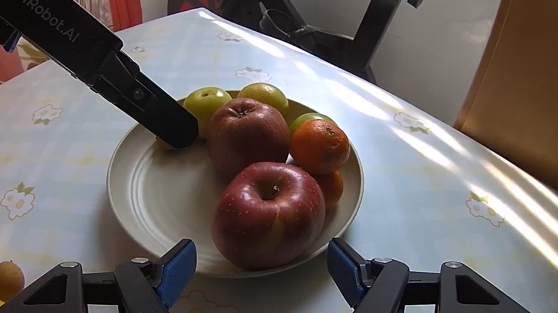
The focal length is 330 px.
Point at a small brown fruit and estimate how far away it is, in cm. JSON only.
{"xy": [7, 280], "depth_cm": 16.1}
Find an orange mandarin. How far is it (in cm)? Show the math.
Location: (320, 146)
Edges: (297, 126), (340, 168)
Size in pixels = √((340 − 297)² + (168 − 126)²) = 60 px
Actual size ≈ 4.1 cm
Distance = focal length × actual size / size in pixels = 330 × 4.1 / 60 = 22.5 cm
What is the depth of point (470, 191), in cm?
27.4
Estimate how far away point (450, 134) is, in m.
0.341
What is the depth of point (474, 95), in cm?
34.9
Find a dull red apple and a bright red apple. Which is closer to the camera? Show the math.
Dull red apple: at (249, 133), depth ≈ 22.1 cm
Bright red apple: at (270, 219), depth ≈ 16.8 cm
Comparison: 16.8 < 22.1
Closer to the camera: bright red apple
